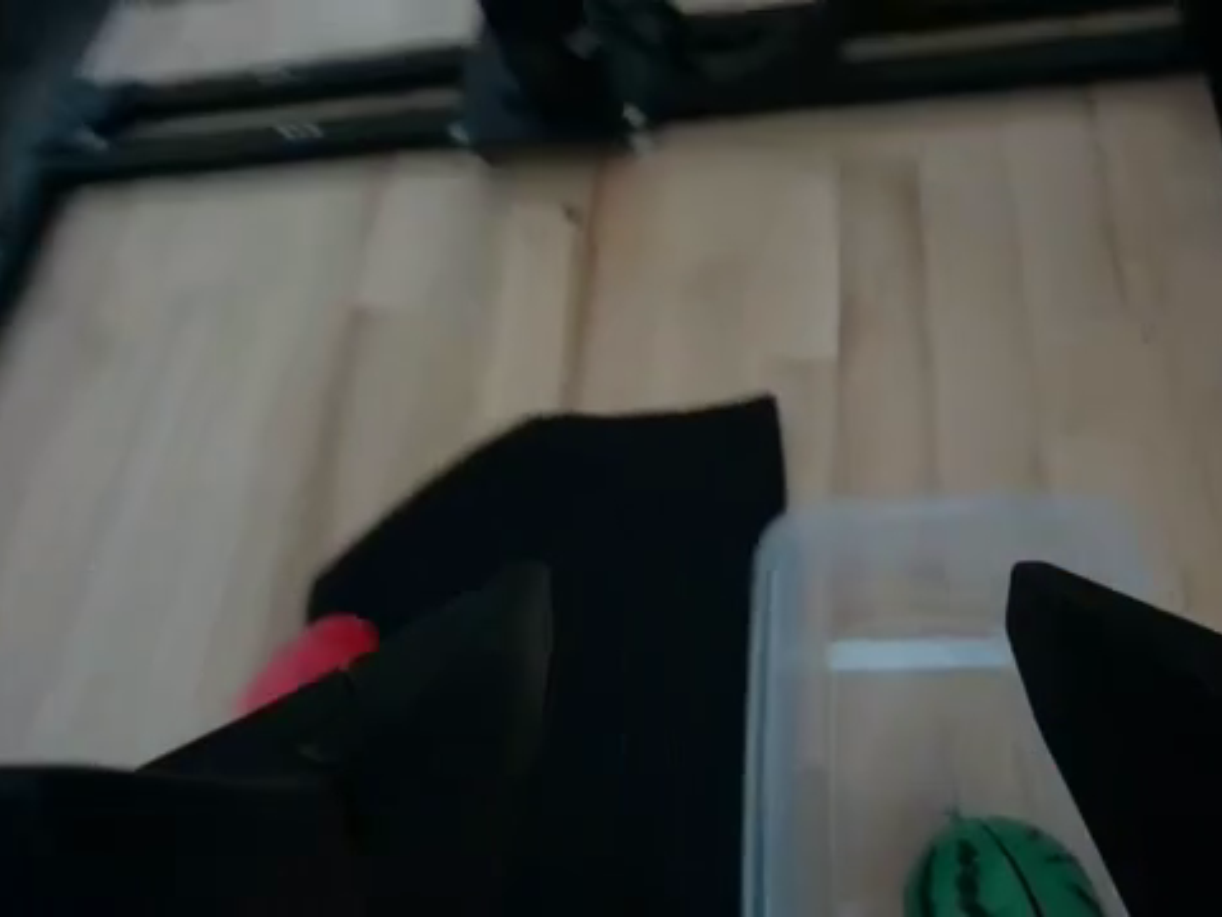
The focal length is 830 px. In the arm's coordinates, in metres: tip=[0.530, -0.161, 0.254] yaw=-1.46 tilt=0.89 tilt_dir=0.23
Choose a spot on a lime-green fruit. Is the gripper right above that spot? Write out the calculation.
Lime-green fruit: pixel (996, 869)
Where the gripper would land: (832, 833)
Error right in the picture ≈ 0.054 m
Error up in the picture ≈ -0.017 m
Picture right, in the arm's axes = (cos(yaw), sin(yaw)) = (cos(-1.46), sin(-1.46)) = (0.111, -0.994)
Picture up, in the arm's axes = (-sin(yaw), cos(yaw)) = (0.994, 0.111)
Move = error right × picture right + error up × picture up = 0.054 × (0.111, -0.994) + (-0.017) × (0.994, 0.111) = (-0.011, -0.056) m
New position = tip + move = (0.530, -0.161) + (-0.011, -0.056) = (0.519, -0.217) m
Length of the move = √((-0.011)² + (-0.056)²) = 0.057 m
Lined up (within 0.02 m)? 0.057 ≥ 0.02, so no
